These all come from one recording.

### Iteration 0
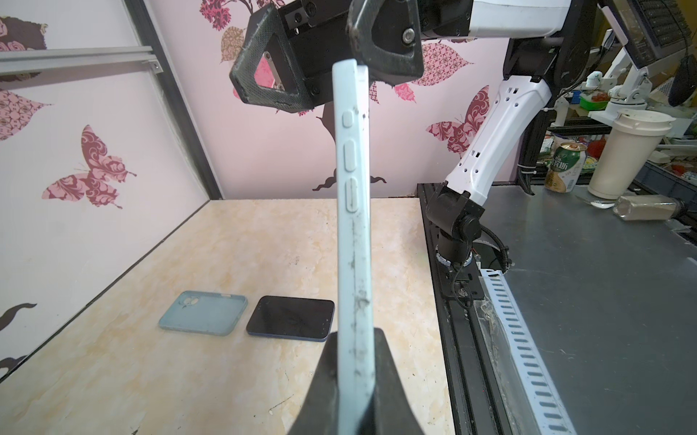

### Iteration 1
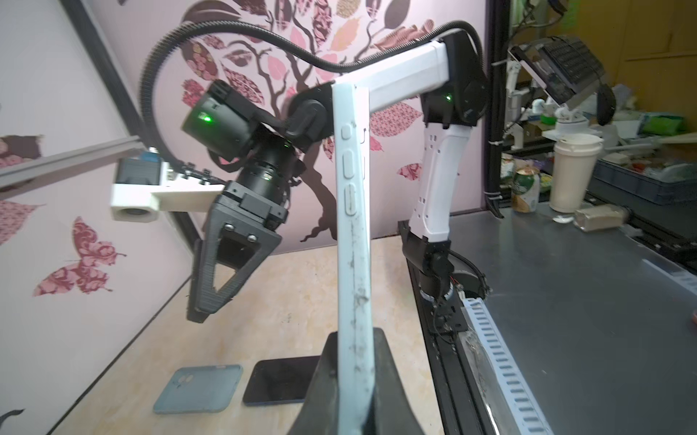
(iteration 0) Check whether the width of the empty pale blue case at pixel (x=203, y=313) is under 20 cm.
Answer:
Yep.
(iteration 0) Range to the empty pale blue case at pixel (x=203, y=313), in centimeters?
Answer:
Around 46.4 cm.
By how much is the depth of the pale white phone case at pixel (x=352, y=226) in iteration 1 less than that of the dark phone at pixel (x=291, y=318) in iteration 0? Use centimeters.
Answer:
35.1 cm.
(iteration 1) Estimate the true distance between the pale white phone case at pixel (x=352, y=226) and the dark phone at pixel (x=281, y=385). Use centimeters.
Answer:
Around 47.3 cm.
